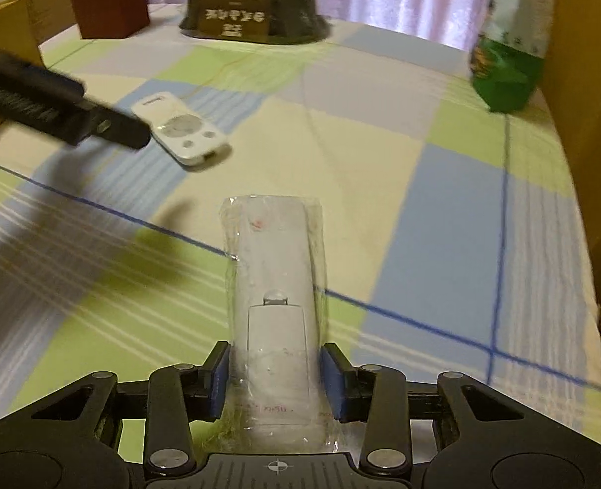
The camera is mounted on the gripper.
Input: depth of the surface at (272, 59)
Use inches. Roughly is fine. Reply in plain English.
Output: The surface at (272, 59) lies at roughly 15 in from the camera.
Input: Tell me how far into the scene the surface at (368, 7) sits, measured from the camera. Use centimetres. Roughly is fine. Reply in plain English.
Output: The range from the camera to the surface at (368, 7) is 117 cm.
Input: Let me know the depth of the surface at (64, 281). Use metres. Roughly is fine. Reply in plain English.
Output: In this image, the depth of the surface at (64, 281) is roughly 0.19 m.
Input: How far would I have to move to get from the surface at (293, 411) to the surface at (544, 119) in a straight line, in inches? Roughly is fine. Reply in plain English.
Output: Going straight from the surface at (293, 411) to the surface at (544, 119) covers 17 in.
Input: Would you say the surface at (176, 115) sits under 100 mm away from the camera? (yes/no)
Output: No
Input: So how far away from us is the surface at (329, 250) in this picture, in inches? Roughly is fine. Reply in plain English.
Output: The surface at (329, 250) lies at roughly 8 in from the camera.
